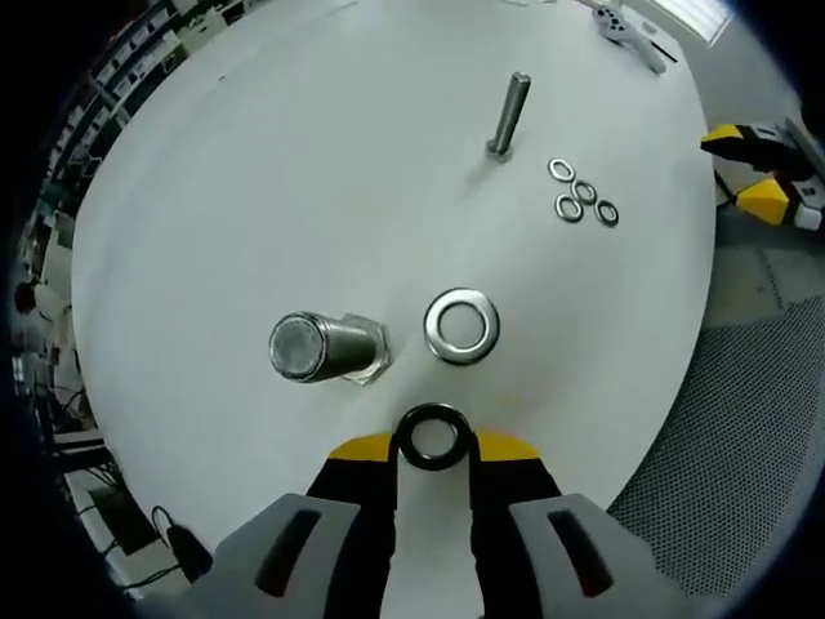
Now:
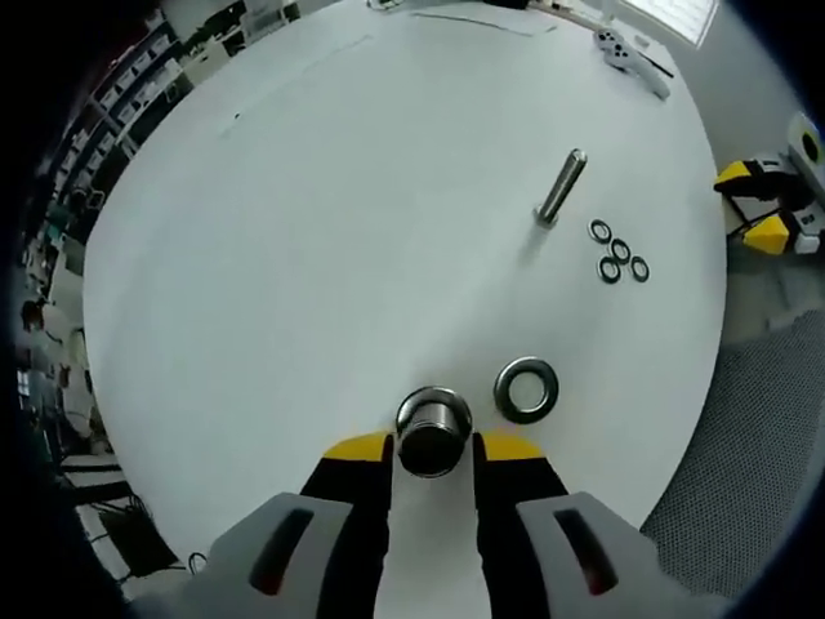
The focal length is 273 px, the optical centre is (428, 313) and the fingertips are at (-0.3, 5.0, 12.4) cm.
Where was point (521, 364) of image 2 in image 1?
[455, 297]
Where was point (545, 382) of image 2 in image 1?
[485, 319]
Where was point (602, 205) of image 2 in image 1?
[568, 148]
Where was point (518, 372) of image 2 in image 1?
[451, 306]
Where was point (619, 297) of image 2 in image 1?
[581, 238]
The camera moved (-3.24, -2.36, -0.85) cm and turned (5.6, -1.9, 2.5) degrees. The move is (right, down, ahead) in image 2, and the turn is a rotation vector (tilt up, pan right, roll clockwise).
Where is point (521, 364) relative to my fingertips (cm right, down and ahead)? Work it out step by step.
Same point in image 1: (455, 297)
Lens distortion: too large to triangulate
Depth by eye ~ 14.2 cm
Right of the camera ~ 5.1 cm
Down from the camera ~ 2.8 cm
Offset = (right, down, depth) - fingertips = (5.1, 2.8, 14.2) - (-0.3, 5.0, 12.4) = (5.4, -2.2, 1.8) cm
Is that point where the fingertips would close? no
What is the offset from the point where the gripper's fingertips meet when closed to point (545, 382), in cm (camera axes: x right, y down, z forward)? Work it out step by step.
Same point in image 1: (485, 319)
Lens distortion: too large to triangulate
Depth by eye ~ 13.8 cm
Right of the camera ~ 6.5 cm
Down from the camera ~ 3.8 cm
Offset = (right, down, depth) - fingertips = (6.5, 3.8, 13.8) - (-0.3, 5.0, 12.4) = (6.8, -1.2, 1.4) cm
Is that point where the fingertips would close? no
